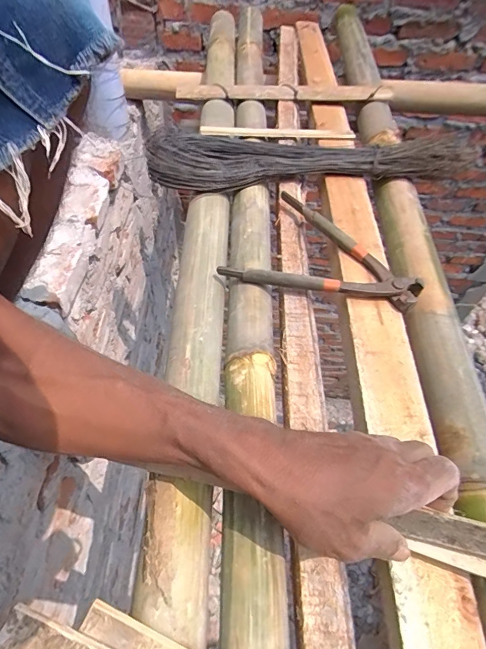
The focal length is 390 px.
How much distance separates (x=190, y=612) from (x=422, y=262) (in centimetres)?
42.1

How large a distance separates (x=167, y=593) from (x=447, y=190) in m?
1.465

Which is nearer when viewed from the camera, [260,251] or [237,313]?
[237,313]

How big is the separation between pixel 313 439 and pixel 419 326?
0.236 meters

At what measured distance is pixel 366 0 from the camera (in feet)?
3.265

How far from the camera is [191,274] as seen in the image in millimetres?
440

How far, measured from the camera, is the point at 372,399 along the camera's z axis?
1.169ft

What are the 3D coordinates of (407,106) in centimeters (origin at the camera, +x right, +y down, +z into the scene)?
(40.5, -53.8, 96.5)

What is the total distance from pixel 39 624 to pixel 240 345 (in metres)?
0.258

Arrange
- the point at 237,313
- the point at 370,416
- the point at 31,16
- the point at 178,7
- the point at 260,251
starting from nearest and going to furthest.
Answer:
the point at 31,16 < the point at 370,416 < the point at 237,313 < the point at 260,251 < the point at 178,7

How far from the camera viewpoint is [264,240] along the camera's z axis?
1.595 feet

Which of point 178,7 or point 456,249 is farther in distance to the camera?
point 456,249

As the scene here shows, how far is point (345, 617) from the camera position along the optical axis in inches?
10.62

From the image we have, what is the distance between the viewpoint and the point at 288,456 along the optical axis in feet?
0.774

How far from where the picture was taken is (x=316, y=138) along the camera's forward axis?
2.031ft

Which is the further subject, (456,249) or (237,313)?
(456,249)

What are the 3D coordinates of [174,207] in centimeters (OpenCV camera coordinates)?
(-24.3, -41.6, 138.9)

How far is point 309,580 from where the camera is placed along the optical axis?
0.926 ft

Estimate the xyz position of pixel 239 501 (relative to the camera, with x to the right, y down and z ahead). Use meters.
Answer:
(-0.003, 0.139, 0.308)

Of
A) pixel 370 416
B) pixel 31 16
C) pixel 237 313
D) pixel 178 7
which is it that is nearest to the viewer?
pixel 31 16

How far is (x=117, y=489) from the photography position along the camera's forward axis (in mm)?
923

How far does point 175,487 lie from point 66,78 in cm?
28.9

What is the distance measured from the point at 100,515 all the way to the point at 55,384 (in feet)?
2.218
